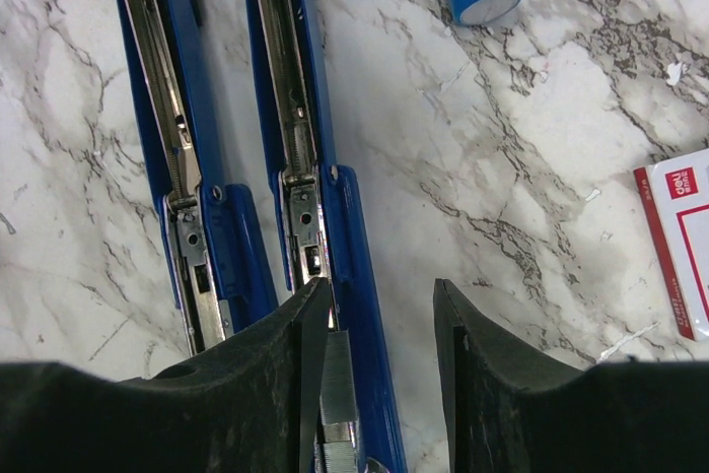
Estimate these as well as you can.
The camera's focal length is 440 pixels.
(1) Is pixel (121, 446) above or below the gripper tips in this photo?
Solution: In the photo, pixel (121, 446) is below the gripper tips.
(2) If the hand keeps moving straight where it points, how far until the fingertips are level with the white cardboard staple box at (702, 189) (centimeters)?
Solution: Estimated 3.4 centimeters.
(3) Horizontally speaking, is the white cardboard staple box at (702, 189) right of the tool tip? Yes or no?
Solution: yes
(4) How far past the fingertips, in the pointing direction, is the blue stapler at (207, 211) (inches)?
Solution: Approximately 1.2 inches.
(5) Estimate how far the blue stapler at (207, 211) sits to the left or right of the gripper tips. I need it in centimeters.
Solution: Approximately 6.7 centimeters left.
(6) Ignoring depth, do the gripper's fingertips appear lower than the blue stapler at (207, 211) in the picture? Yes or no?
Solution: Yes.
